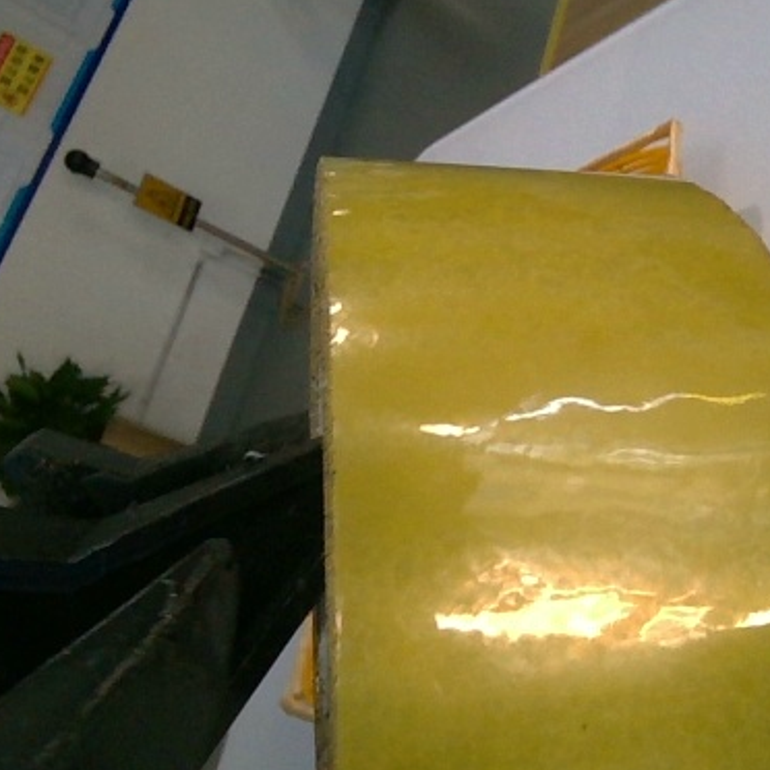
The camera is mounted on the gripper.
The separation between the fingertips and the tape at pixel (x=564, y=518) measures 2.1 cm.
